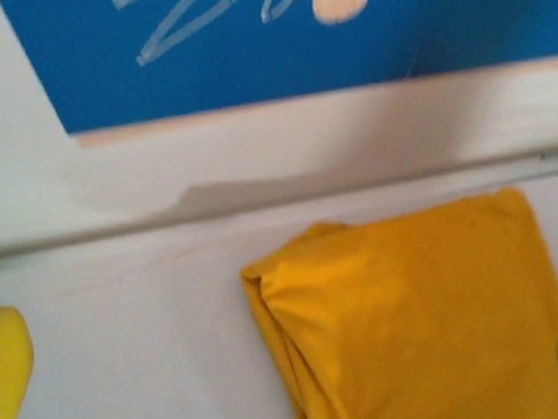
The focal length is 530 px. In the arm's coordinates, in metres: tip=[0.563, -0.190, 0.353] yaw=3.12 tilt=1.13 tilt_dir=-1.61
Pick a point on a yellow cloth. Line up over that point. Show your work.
Yellow cloth: pixel (410, 329)
Spot straight below the gripper: below the picture
Error right in the picture ≈ 0.103 m
Error up in the picture ≈ 0.107 m
Picture right, in the arm's axes = (cos(yaw), sin(yaw)) = (cos(3.12), sin(3.12)) = (-1.000, 0.022)
Picture up, in the arm's axes = (-sin(yaw), cos(yaw)) = (-0.022, -1.000)
Move = error right · picture right + error up · picture up = 0.103 · (-1.000, 0.022) + 0.107 · (-0.022, -1.000) = (-0.105, -0.105) m
Target = tip + move = (0.563, -0.190) + (-0.105, -0.105) = (0.458, -0.295) m
Distance to move = √((-0.105)² + (-0.105)²) = 0.148 m
Lined up before moving (within 0.02 m)? 0.148 ≥ 0.02, so no
